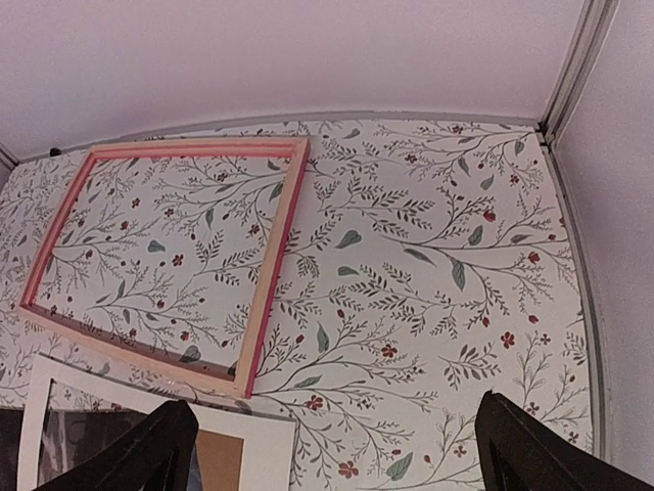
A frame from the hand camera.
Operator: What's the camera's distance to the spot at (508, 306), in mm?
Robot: 339 mm.
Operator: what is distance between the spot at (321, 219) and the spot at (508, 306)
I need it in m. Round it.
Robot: 0.24 m.
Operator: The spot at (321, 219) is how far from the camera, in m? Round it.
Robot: 0.42 m.
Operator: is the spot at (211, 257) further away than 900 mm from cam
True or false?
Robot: False.
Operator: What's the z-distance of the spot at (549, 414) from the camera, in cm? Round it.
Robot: 28 cm.
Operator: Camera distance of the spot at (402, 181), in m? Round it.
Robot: 0.43 m.
